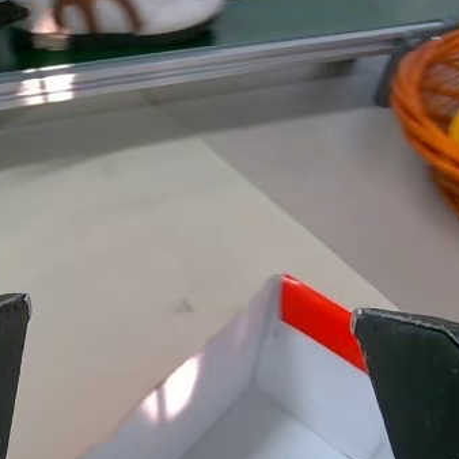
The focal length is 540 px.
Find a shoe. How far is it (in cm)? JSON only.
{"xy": [84, 6], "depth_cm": 34.3}
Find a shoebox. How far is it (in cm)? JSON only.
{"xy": [268, 418], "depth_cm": 25.5}
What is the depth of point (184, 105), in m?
0.46
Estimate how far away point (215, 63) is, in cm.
37.0
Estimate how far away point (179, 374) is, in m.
0.18
